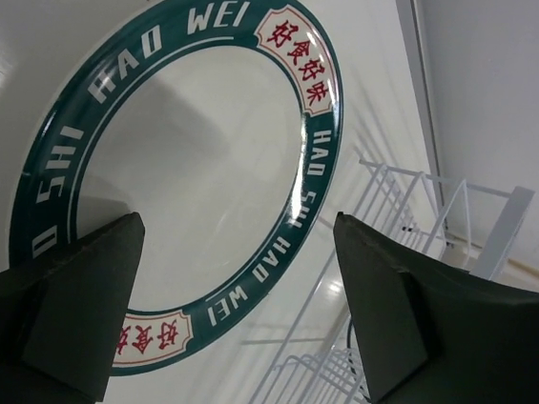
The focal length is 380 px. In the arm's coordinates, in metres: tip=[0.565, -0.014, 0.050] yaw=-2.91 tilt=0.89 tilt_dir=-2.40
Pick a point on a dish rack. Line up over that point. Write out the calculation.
Dish rack: pixel (285, 377)
Spot straight below the gripper: (184, 194)
Gap right in the picture ≈ 0.106 m
Gap up in the picture ≈ -0.259 m
Picture right, in the arm's axes = (cos(yaw), sin(yaw)) = (cos(-2.91), sin(-2.91)) = (-0.973, -0.230)
Picture up, in the arm's axes = (-sin(yaw), cos(yaw)) = (0.230, -0.973)
Move = gap right × picture right + gap up × picture up = 0.106 × (-0.973, -0.230) + (-0.259) × (0.230, -0.973) = (-0.163, 0.228) m
New position = tip + move = (0.565, -0.014) + (-0.163, 0.228) = (0.402, 0.214) m
Distance to move = √((-0.163)² + 0.228²) = 0.280 m
Lined up before moving (within 0.02 m)? 0.280 ≥ 0.02, so no
